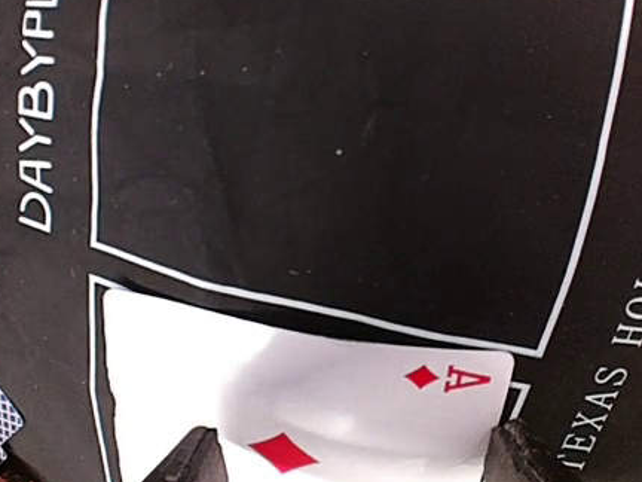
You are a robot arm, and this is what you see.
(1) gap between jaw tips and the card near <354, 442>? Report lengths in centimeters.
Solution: 0.4cm
